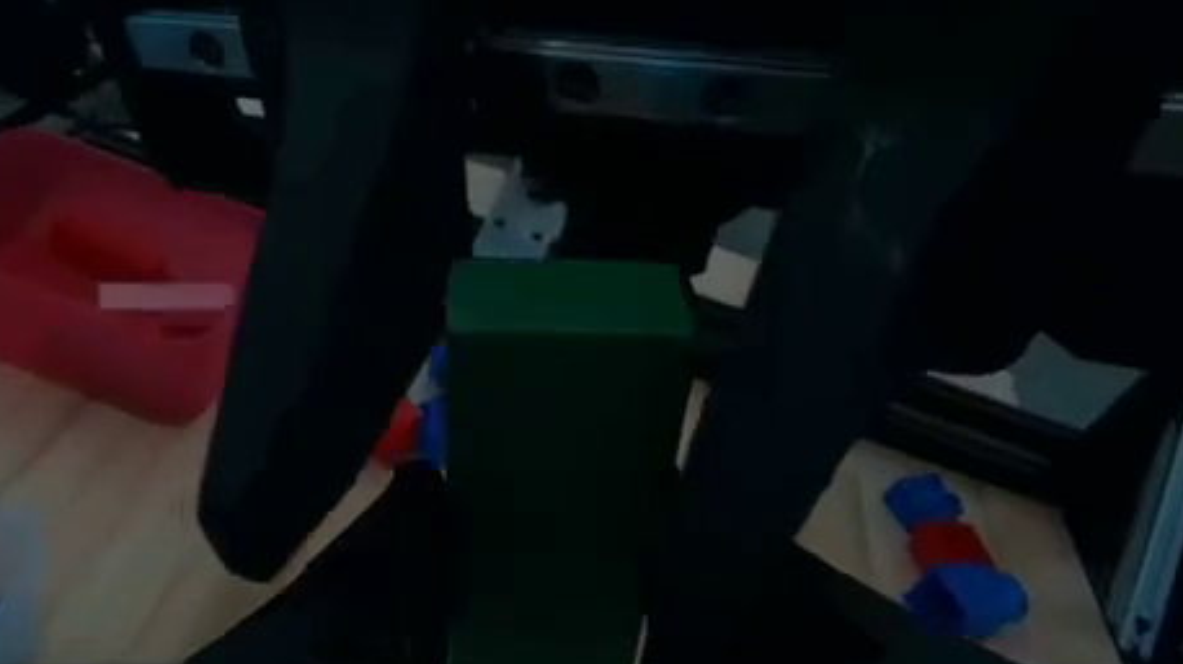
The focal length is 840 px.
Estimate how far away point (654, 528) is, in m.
0.094
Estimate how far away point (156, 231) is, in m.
0.502
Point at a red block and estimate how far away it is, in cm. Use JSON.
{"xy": [946, 541], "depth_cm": 48.2}
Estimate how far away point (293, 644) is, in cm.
6.1
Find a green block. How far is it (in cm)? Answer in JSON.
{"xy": [566, 329], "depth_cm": 7.9}
